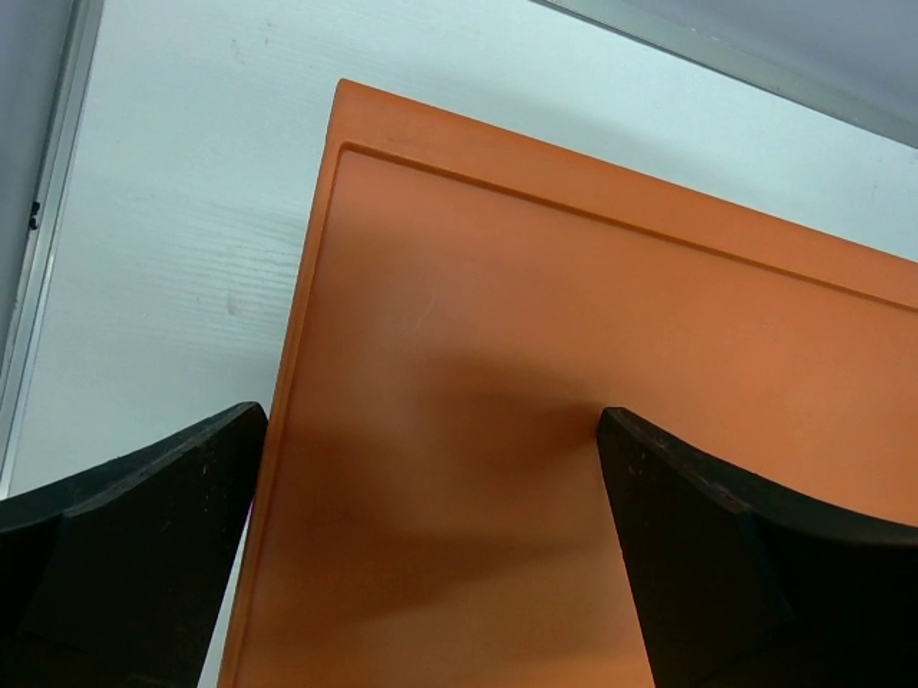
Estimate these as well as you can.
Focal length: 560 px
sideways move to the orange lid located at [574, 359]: Right by 4cm
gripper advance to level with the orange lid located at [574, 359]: 1cm
